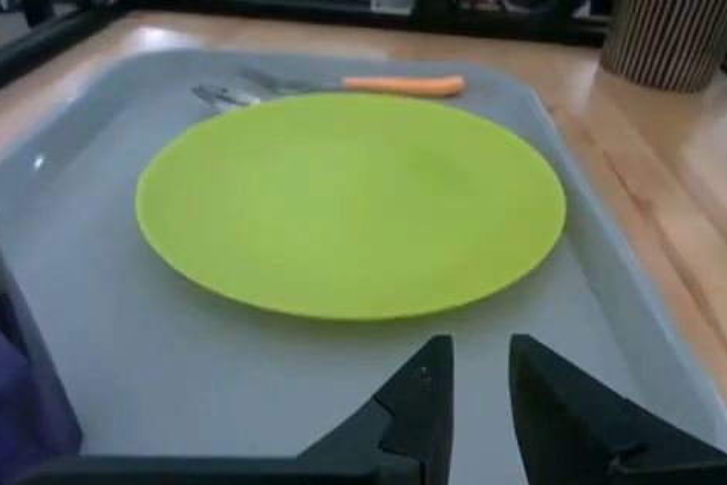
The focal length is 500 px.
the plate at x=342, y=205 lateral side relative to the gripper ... left
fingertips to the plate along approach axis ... 19 centimetres
